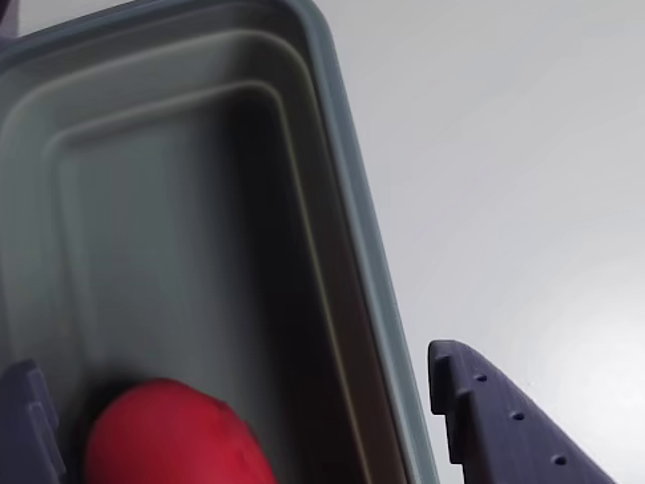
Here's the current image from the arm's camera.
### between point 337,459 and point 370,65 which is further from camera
point 370,65

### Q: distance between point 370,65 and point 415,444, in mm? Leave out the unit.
163

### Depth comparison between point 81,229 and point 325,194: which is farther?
point 81,229

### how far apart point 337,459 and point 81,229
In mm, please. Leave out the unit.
129

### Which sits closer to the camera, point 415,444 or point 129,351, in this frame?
point 415,444

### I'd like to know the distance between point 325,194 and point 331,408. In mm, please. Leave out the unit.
80

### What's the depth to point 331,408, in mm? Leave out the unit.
247

